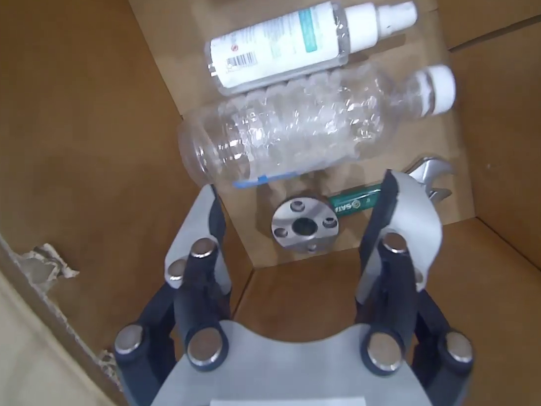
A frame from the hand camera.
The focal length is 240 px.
**Which one is more in the foreground, the round steel flange at 304,226 or the brown cardboard box at 67,106?**
brown cardboard box

**Measure how far the round steel flange at 304,226 and the brown cardboard box at 67,106 are from each other. In millimetres, please. Just the number.**
168

**teleop here, will the round steel flange at 304,226 fit between the pads at 100 millimeters open? Yes or no?**
Yes.

